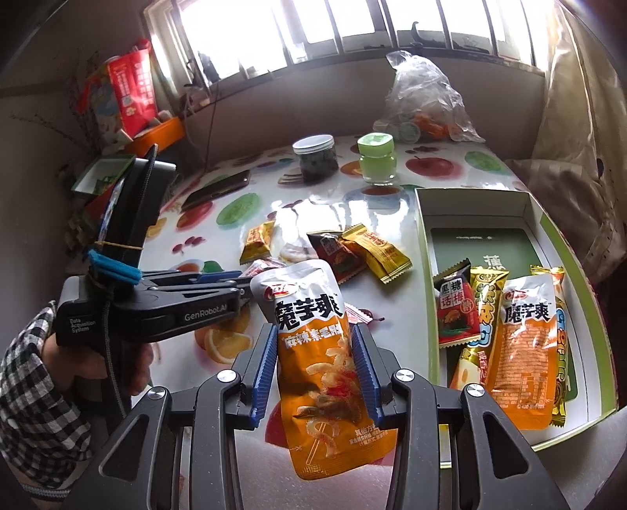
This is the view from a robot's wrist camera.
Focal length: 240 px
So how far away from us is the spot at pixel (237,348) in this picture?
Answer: Approximately 195 mm.
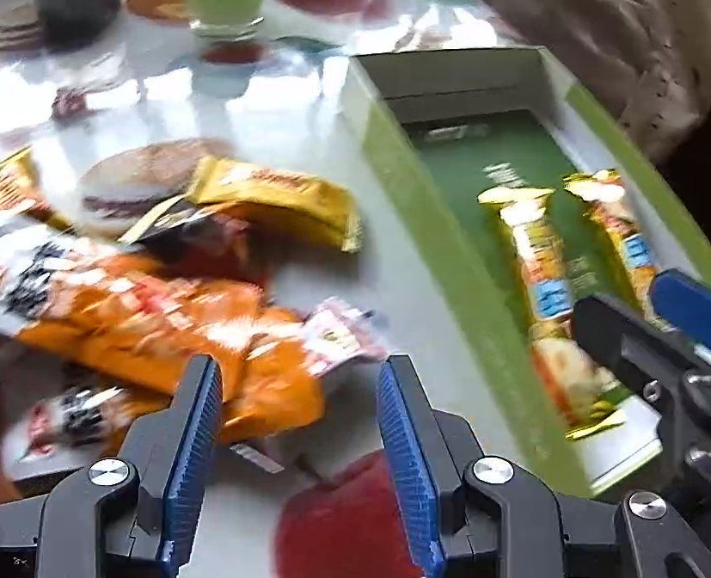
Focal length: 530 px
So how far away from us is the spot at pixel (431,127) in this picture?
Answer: Approximately 297 mm.
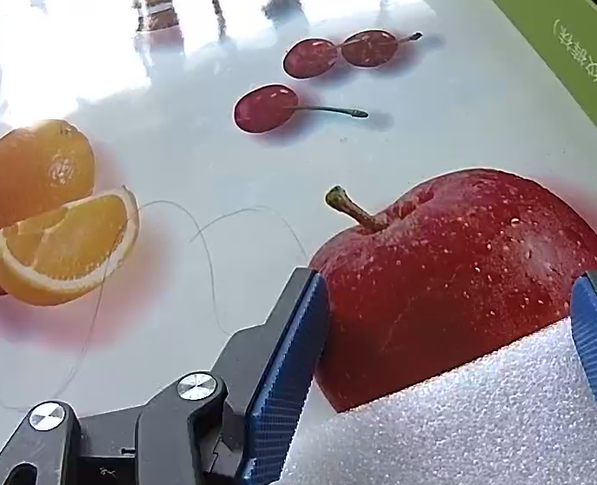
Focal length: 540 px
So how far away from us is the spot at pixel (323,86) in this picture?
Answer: Approximately 166 mm.
